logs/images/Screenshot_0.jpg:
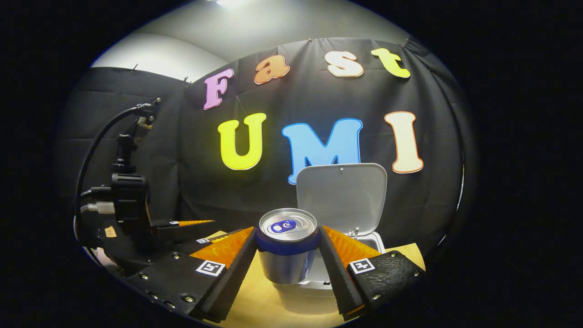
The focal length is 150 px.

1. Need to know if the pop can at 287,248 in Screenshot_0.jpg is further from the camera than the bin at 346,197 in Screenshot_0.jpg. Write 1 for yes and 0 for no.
0
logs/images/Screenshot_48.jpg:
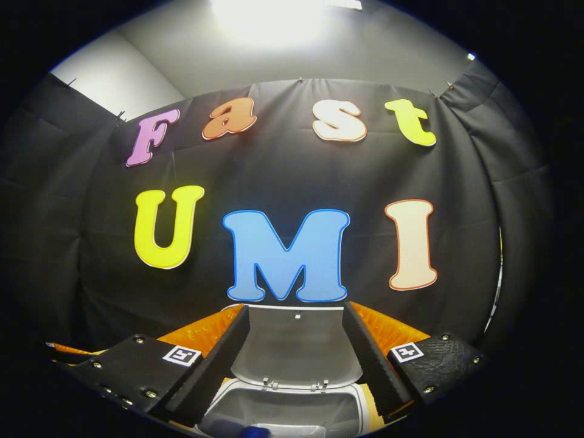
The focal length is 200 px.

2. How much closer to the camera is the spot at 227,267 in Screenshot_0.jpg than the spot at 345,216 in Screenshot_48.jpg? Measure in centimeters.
43.8 cm
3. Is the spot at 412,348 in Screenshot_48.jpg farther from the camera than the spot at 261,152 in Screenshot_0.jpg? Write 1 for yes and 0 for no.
0
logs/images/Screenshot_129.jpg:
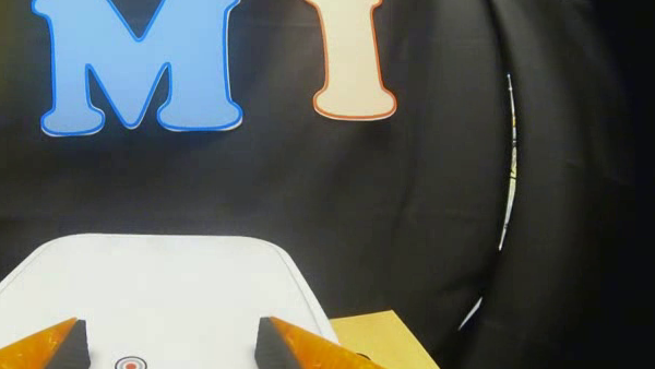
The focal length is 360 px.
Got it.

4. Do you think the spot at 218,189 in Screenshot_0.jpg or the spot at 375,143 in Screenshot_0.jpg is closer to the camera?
The spot at 375,143 in Screenshot_0.jpg
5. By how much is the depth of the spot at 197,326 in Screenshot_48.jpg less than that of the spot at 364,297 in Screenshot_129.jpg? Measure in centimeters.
61.6 cm
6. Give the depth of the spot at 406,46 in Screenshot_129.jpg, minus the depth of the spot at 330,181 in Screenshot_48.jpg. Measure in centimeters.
10.8 cm
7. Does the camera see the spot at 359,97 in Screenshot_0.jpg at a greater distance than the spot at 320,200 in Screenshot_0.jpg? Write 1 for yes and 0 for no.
1
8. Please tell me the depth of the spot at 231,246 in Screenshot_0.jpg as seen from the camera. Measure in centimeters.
10.0 cm
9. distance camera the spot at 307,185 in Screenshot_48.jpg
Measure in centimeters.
53.4 cm
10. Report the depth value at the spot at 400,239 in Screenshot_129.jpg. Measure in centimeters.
71.3 cm
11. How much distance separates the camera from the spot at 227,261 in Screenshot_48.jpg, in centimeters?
50.3 cm
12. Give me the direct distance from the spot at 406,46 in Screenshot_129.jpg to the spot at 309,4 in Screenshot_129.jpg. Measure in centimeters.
21.2 cm
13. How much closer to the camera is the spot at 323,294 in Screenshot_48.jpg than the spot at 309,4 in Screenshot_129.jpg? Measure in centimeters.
8.0 cm
